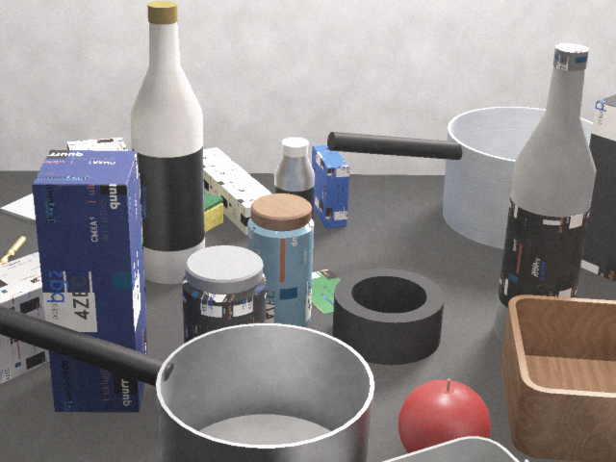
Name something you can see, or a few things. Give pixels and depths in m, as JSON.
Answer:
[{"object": "bottle", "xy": [550, 194], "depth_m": 0.947}]

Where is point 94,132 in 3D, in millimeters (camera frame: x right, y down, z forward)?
(-339, -157, 1621)

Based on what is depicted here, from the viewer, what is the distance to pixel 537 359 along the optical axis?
1.004 meters

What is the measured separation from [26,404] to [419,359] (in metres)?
0.373

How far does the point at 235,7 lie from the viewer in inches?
60.69

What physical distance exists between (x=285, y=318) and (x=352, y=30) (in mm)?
678

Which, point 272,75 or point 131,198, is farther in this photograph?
point 272,75

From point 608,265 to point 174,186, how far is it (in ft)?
1.627

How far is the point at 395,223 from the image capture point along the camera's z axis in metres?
1.281

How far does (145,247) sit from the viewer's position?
1.117 m

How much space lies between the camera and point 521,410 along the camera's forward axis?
86.5 cm

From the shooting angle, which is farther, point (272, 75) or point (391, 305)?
point (272, 75)

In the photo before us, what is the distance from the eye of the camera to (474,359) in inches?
39.61

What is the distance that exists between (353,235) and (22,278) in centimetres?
43.8

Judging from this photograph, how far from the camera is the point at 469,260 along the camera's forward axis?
3.927 ft

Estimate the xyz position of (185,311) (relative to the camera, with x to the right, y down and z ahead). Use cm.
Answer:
(-11.3, 7.4, 93.6)

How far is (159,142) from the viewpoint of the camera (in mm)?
1054

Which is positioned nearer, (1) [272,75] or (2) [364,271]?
(2) [364,271]
